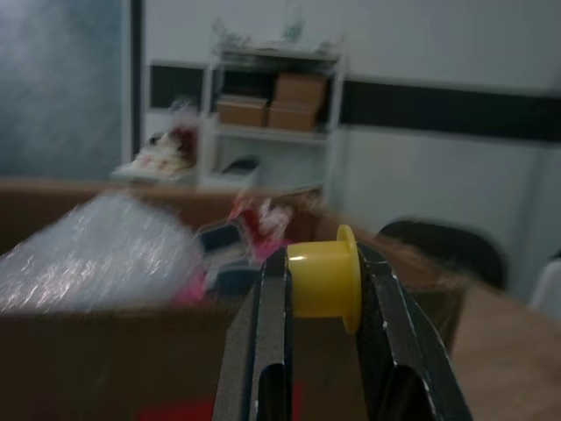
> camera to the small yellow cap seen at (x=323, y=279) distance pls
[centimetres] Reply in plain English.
The camera sees the small yellow cap seen at (x=323, y=279) at a depth of 9.5 centimetres.
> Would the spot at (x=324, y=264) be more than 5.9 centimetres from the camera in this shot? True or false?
true
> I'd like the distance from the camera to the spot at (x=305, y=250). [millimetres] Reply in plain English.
In this image, the depth of the spot at (x=305, y=250) is roughly 102 millimetres.
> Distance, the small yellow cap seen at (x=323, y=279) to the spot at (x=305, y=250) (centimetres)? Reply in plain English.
Measured point to point, the small yellow cap seen at (x=323, y=279) and the spot at (x=305, y=250) are 1.0 centimetres apart.
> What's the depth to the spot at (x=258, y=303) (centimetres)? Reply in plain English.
Looking through the camera, the spot at (x=258, y=303) is about 7.8 centimetres away.
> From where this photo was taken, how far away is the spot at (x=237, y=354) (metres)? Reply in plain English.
The spot at (x=237, y=354) has a depth from the camera of 0.068 metres.
